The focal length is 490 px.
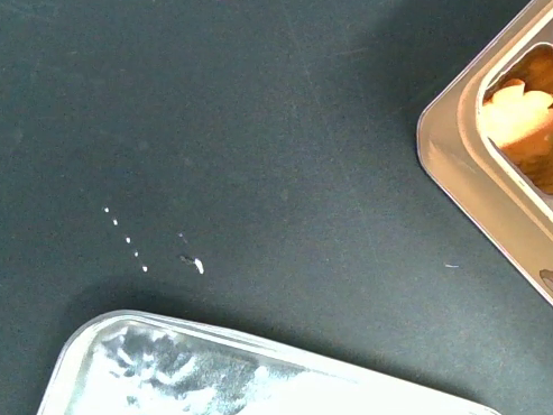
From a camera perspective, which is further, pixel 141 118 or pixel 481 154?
pixel 141 118

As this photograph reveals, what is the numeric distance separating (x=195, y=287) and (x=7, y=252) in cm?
6.9

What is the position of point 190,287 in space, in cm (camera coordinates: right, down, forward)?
(-3.3, 3.1, 19.7)

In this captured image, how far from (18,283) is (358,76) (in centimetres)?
15.2

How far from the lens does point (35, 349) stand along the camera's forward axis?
19.4 cm

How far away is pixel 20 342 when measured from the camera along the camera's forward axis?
0.635 ft

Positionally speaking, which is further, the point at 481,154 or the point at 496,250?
the point at 496,250

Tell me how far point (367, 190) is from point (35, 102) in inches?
5.16

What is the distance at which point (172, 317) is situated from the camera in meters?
0.192

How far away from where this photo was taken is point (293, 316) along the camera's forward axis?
7.81 inches

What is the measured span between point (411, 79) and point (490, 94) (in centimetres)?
4.1

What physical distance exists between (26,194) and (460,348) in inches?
7.19

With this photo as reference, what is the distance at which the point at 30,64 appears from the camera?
0.195 metres

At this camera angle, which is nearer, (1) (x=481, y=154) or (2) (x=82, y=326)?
(1) (x=481, y=154)

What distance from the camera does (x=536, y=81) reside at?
0.166 meters

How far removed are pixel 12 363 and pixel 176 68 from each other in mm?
125

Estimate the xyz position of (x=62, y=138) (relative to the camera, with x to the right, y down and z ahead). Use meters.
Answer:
(-0.079, -0.026, 0.195)

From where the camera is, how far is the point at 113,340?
0.192 m

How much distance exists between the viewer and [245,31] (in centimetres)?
19.9

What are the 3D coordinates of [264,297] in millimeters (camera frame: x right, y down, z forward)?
(-4, 36, 198)

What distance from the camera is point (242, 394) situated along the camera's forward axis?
0.195 meters
